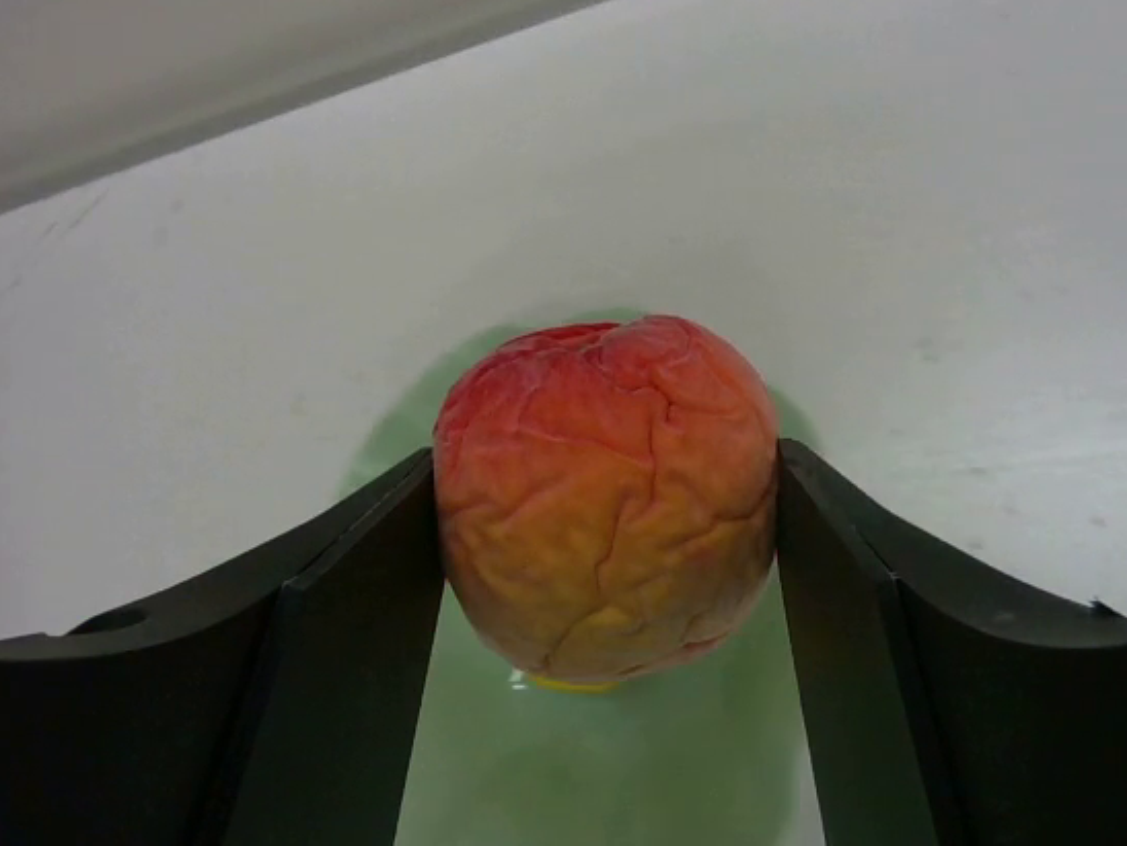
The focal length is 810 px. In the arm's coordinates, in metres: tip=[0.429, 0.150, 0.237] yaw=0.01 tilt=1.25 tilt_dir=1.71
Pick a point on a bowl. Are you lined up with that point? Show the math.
Bowl: pixel (595, 774)
Where the gripper would land if lowered vertically: (611, 464)
Error right in the image ≈ -0.097 m
Error up in the image ≈ -0.079 m
Image right, in the arm's axes = (cos(yaw), sin(yaw)) = (cos(0.01), sin(0.01)) = (1.000, 0.010)
Image up, in the arm's axes = (-sin(yaw), cos(yaw)) = (-0.010, 1.000)
Move = error right · image right + error up · image up = -0.097 · (1.000, 0.010) + (-0.079) · (-0.010, 1.000) = (-0.096, -0.080) m
New position = tip + move = (0.429, 0.150) + (-0.096, -0.080) = (0.333, 0.070) m
Length of the move = √((-0.096)² + (-0.080)²) = 0.125 m
Lined up (within 0.02 m)? 0.125 ≥ 0.02, so no
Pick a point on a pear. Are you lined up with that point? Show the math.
Pear: pixel (566, 674)
Where the gripper would land if lowered vertically: (611, 464)
Error right in the image ≈ -0.004 m
Error up in the image ≈ -0.036 m
Image right, in the arm's axes = (cos(yaw), sin(yaw)) = (cos(0.01), sin(0.01)) = (1.000, 0.010)
Image up, in the arm's axes = (-sin(yaw), cos(yaw)) = (-0.010, 1.000)
Move = error right · image right + error up · image up = -0.004 · (1.000, 0.010) + (-0.036) · (-0.010, 1.000) = (-0.004, -0.036) m
New position = tip + move = (0.429, 0.150) + (-0.004, -0.036) = (0.425, 0.114) m
Length of the move = √((-0.004)² + (-0.036)²) = 0.036 m
Lined up (within 0.02 m)? 0.036 ≥ 0.02, so no
